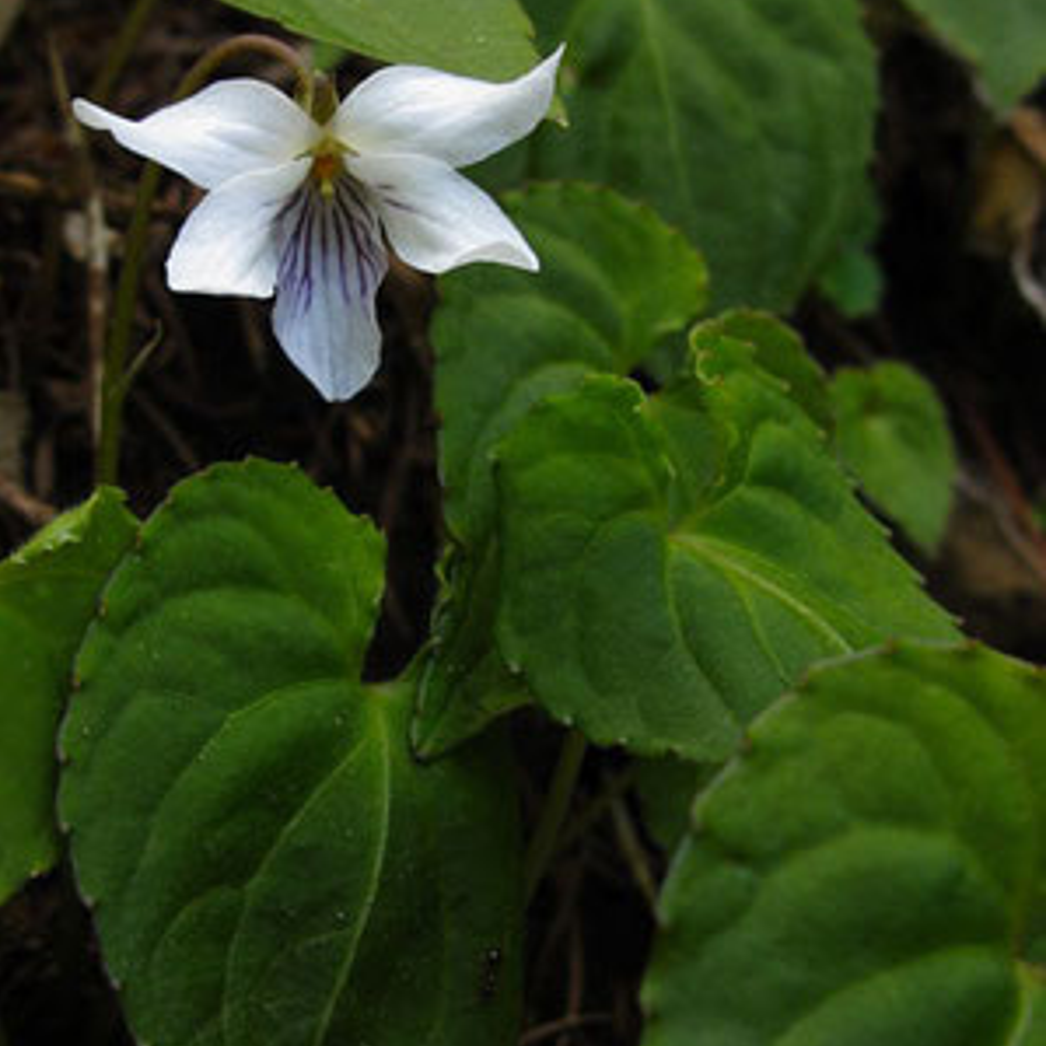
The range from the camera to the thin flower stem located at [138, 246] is 16 centimeters.
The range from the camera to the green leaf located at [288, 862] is 15 centimeters.
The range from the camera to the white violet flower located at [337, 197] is 15 centimeters.
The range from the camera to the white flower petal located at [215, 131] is 15 centimeters.
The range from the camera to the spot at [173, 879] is 14 centimeters.
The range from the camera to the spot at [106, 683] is 14 centimeters.
